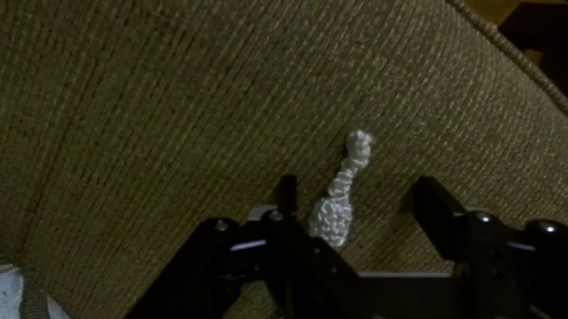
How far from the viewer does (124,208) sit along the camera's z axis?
178 mm

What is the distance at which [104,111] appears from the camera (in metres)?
0.156

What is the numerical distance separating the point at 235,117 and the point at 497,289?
0.372 feet

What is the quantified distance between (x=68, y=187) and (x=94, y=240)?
0.033 m

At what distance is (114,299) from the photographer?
0.699 feet

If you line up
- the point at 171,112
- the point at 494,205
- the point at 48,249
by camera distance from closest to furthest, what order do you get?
the point at 171,112
the point at 494,205
the point at 48,249

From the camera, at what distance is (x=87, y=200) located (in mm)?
178

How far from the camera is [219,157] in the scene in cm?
16.1

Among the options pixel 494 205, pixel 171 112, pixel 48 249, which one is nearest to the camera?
pixel 171 112

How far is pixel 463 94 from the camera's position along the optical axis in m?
0.159

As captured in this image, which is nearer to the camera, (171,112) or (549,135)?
(171,112)

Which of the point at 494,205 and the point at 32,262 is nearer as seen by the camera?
the point at 494,205

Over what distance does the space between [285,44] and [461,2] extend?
0.099 meters

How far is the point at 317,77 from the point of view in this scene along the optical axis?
0.147 metres

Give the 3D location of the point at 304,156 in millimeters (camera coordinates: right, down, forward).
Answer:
(10, -2, 159)

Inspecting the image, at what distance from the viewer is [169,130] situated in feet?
0.517

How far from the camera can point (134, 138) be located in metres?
0.161

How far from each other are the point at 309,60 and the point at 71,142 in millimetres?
116

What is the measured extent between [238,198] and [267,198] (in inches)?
0.57

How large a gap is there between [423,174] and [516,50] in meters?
0.086

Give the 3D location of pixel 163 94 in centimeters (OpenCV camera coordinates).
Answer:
(-5.2, -2.8, 15.1)

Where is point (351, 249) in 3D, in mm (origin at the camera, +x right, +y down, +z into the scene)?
(35, 47, 182)

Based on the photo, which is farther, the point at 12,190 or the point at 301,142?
the point at 12,190
